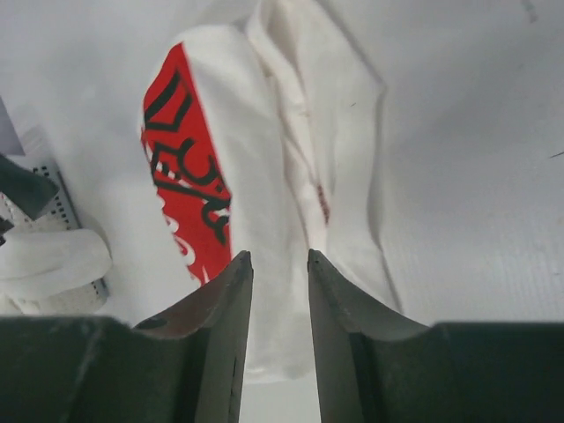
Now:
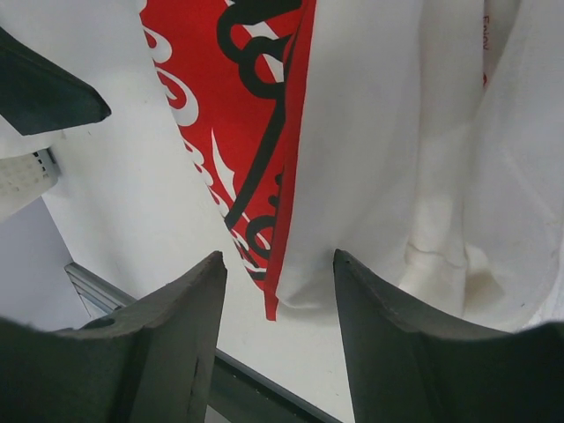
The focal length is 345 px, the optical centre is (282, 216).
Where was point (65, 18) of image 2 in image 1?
[119, 195]
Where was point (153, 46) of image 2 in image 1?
[169, 224]
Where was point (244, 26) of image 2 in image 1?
[215, 211]
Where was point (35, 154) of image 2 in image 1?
[92, 283]
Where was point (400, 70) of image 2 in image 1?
[289, 232]
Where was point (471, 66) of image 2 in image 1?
[330, 222]
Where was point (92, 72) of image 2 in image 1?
[135, 225]
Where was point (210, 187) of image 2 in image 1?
hidden
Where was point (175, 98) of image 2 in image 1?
[182, 249]
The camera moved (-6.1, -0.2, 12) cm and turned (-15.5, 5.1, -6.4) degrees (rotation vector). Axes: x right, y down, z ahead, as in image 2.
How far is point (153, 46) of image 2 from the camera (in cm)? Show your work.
Match in image 1: (169, 224)
Lens distortion: small
Corrected for the turn = (169, 224) rotated by (15.5, -5.1, 6.4) degrees = (134, 112)
Shift in y = 112 - 46 = 66 px
Pixels from centre = 112 - 216 = -104 px
Depth = (focal length * move down - pixels from centre * move ahead) / shift = (345 * (-0.2) - (-104) * 12) / 66 = (-69 - (-1248)) / 66 = 1179 / 66 = 17.9 cm
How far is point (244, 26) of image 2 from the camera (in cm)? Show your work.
Match in image 1: (215, 211)
Lens distortion: small
Corrected for the turn = (215, 211) rotated by (15.5, -5.1, 6.4) degrees = (185, 104)
Shift in y = 104 - 26 = 78 px
Pixels from centre = 104 - 216 = -112 px
Depth = (focal length * move down - pixels from centre * move ahead) / shift = (345 * (-0.2) - (-112) * 12) / 78 = (-69 - (-1344)) / 78 = 1275 / 78 = 16.3 cm
